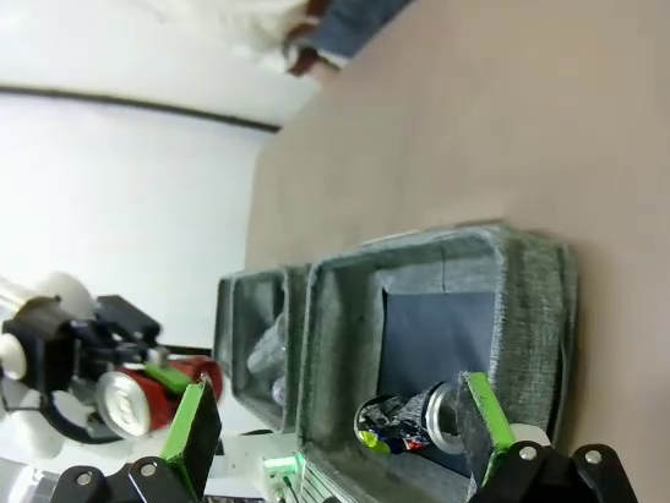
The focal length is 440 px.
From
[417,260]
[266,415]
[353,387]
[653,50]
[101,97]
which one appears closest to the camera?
[653,50]

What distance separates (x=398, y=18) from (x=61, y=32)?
3.894 feet

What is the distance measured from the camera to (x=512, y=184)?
34.3 centimetres

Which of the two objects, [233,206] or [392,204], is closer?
[392,204]

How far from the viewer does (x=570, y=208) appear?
28.6 centimetres

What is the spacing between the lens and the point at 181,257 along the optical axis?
4.784 feet

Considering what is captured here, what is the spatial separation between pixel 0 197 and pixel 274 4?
48.61 inches

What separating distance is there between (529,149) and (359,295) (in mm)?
251

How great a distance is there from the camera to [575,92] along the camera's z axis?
285 mm

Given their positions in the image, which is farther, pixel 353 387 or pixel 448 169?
pixel 353 387

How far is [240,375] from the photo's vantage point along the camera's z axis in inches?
30.30

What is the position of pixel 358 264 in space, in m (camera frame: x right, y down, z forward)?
(0.025, 0.014, 0.475)

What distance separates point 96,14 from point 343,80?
947mm

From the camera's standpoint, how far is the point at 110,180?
1.40 meters

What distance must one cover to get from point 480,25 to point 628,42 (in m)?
0.18

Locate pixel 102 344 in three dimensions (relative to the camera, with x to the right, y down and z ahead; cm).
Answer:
(-19.5, 7.7, 33.5)

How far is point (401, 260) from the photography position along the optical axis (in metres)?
0.43

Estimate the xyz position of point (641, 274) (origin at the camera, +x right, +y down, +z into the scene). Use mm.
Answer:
(185, 13, 226)

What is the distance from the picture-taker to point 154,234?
143.5cm

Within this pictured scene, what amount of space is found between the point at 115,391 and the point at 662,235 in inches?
14.85

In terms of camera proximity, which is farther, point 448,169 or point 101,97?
point 101,97

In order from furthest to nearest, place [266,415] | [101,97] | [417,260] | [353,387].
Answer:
[101,97]
[266,415]
[353,387]
[417,260]

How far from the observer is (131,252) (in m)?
1.40
